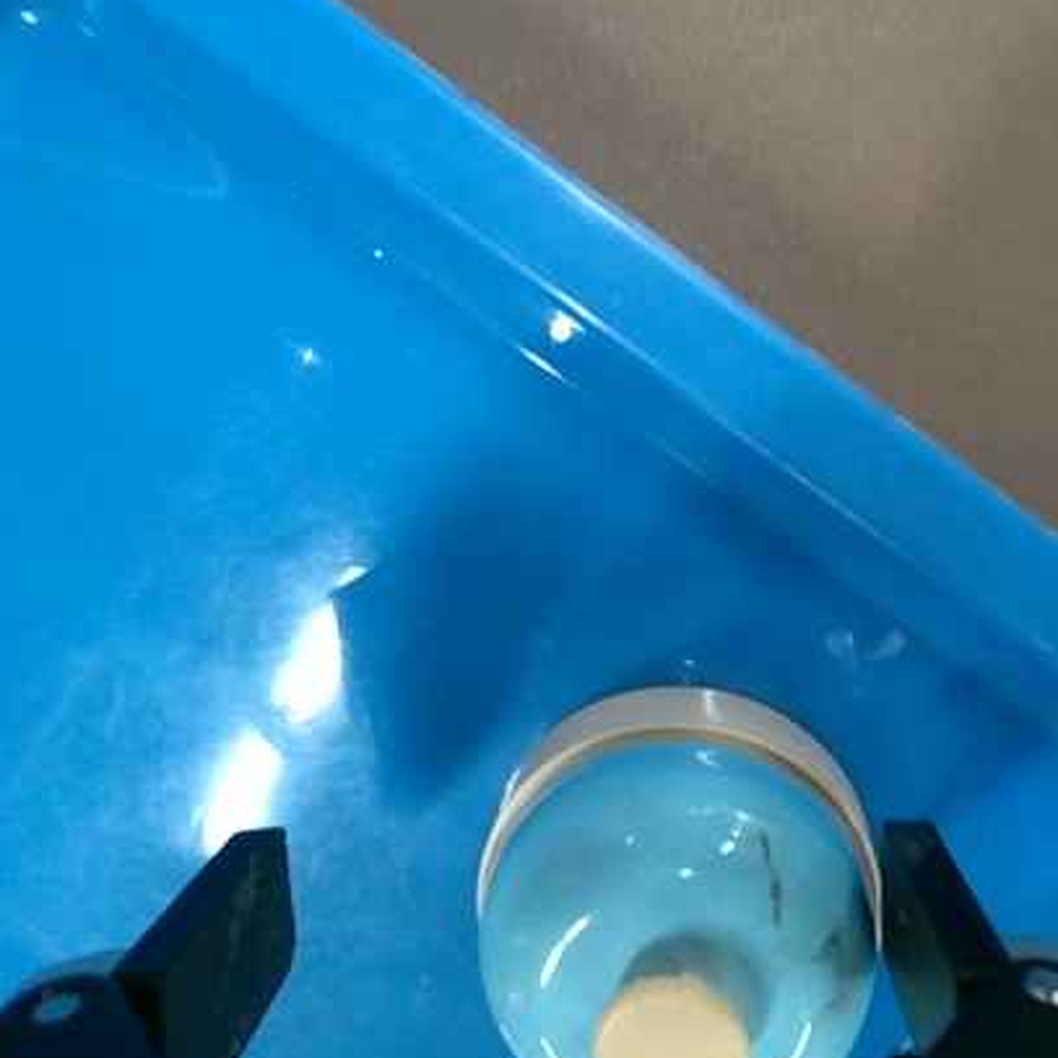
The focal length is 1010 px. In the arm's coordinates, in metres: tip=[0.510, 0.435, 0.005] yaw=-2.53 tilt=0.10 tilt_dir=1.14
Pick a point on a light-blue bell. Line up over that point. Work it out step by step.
Light-blue bell: pixel (682, 905)
Where the gripper would land: (583, 843)
Error right in the picture ~ 0.018 m
Error up in the picture ~ 0.006 m (measured parallel to the ground, though from here the point appears below the landing spot)
Picture right, in the arm's axes = (cos(yaw), sin(yaw)) = (cos(-2.53), sin(-2.53)) = (-0.819, -0.574)
Picture up, in the arm's axes = (-sin(yaw), cos(yaw)) = (0.574, -0.819)
Move = error right * picture right + error up * picture up = 0.018 * (-0.819, -0.574) + 0.006 * (0.574, -0.819) = (-0.011, -0.015) m
Target = tip + move = (0.510, 0.435) + (-0.011, -0.015) = (0.499, 0.420) m
Distance to move = sqrt((-0.011)**2 + (-0.015)**2) = 0.019 m
Lined up before moving (within 0.02 m)? 0.019 < 0.02, so yes
